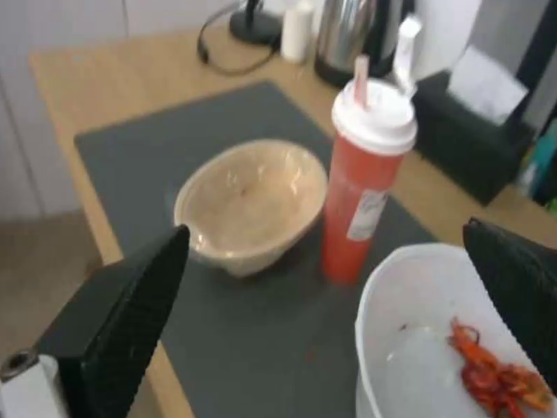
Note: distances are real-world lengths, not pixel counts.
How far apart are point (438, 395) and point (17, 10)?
4.463ft

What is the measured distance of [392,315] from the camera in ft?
1.314

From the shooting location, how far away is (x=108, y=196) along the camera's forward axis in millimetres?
488

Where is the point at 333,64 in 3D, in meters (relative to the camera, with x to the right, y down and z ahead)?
(0.128, -0.248, 0.761)

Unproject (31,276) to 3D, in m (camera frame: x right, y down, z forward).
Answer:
(-0.929, 0.191, 1.331)

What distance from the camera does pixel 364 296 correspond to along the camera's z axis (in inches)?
12.80

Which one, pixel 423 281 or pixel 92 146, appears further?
pixel 92 146

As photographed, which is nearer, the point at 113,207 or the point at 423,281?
the point at 423,281

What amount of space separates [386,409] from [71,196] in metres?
1.518

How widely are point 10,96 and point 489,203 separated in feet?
4.778

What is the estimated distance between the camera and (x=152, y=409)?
1.088 m

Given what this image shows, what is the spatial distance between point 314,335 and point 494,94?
47.1 centimetres

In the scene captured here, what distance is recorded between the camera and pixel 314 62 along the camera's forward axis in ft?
2.672

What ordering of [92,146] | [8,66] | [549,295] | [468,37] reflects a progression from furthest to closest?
[8,66]
[468,37]
[92,146]
[549,295]

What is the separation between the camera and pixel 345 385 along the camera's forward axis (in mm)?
371

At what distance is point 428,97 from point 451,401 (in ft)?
1.351

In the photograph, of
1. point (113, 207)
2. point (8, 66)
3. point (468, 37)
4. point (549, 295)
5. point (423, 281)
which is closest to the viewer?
point (549, 295)

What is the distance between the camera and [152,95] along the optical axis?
2.153 ft

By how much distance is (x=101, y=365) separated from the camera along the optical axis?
0.247ft

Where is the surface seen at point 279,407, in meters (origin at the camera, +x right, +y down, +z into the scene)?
(0.002, 0.152, 0.350)

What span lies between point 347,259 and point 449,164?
1.088 ft

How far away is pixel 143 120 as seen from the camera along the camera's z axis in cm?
60.2

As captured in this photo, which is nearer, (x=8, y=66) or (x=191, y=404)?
(x=191, y=404)
